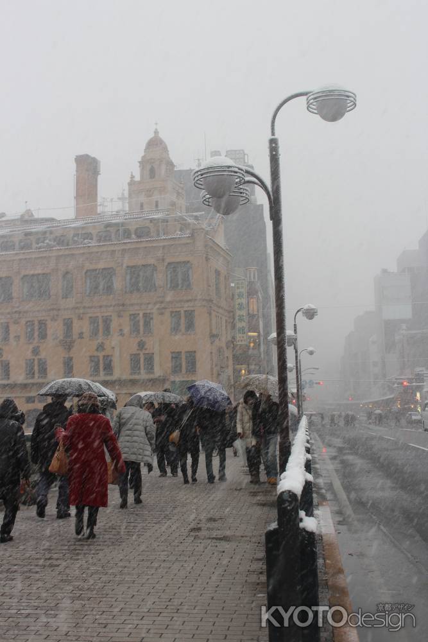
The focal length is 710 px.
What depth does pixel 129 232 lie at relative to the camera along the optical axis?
62.2 meters

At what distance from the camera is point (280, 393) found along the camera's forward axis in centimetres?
979

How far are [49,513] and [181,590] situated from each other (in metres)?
5.18

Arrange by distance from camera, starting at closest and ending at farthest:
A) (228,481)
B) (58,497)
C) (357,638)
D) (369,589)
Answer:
(357,638) < (369,589) < (58,497) < (228,481)

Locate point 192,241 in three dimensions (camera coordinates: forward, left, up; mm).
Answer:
(57281, 1755, 6426)

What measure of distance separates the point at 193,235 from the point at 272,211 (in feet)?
154

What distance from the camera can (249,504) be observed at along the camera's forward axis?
10.9 m

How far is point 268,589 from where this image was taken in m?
3.88

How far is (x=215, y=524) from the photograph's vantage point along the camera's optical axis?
30.4 feet

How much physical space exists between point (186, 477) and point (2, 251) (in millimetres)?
54148

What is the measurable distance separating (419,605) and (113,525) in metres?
4.64

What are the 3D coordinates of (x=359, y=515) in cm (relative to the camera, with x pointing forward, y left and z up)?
(1069, -219, -291)

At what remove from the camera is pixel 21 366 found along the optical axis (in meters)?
59.3

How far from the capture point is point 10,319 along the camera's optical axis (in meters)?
60.3

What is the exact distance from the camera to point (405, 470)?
16797 millimetres

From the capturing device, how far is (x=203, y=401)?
13.9 meters

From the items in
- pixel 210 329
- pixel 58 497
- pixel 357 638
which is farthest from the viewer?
pixel 210 329

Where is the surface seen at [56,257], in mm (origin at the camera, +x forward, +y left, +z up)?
(60312, 13314, 5353)

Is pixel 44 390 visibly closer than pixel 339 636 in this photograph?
No

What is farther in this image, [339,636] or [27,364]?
[27,364]

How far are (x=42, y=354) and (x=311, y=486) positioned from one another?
55188 mm

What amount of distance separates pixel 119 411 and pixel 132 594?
5578 millimetres

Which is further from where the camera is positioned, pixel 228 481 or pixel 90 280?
pixel 90 280
